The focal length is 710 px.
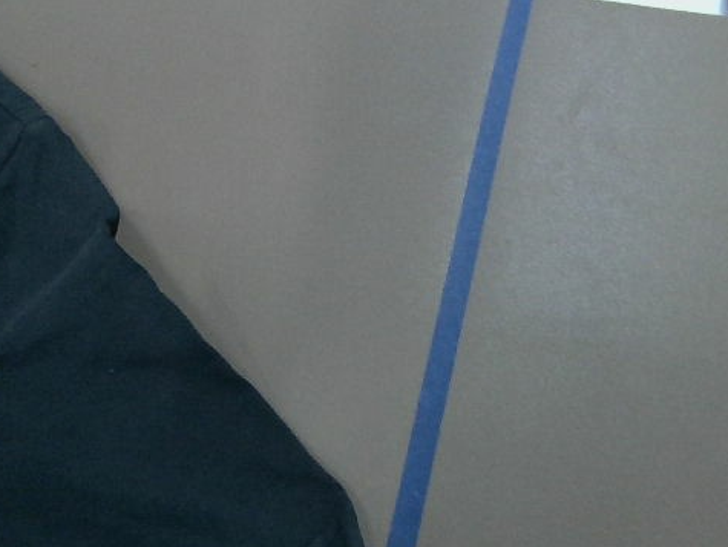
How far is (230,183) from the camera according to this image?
0.987 feet

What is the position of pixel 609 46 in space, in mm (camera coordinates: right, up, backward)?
(106, 98, -307)

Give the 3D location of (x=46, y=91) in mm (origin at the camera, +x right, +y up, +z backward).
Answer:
(-147, 84, -324)

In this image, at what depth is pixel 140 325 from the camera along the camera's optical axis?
280 mm

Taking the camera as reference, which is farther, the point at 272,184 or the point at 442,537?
the point at 272,184

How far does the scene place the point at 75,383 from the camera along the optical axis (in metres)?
0.274

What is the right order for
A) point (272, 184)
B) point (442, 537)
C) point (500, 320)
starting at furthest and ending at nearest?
point (272, 184)
point (500, 320)
point (442, 537)

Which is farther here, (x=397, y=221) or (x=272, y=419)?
(x=397, y=221)

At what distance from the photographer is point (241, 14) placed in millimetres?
330

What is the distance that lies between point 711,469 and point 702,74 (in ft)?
0.529

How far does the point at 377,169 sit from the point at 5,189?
0.159 metres

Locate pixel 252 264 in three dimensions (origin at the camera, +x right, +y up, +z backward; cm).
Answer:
(-4.6, 0.4, -28.7)

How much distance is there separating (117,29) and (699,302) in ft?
0.923

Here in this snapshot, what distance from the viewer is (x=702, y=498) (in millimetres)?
244

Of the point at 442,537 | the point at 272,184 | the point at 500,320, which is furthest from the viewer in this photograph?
the point at 272,184

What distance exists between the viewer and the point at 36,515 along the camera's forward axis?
0.849 feet

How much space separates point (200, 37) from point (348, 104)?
81mm

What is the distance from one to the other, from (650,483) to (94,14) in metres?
0.315

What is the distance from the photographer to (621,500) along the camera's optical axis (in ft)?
0.808

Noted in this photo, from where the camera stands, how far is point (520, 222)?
0.928ft

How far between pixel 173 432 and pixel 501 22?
8.77 inches

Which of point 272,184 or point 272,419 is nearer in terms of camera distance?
point 272,419

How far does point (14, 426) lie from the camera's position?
10.64 inches
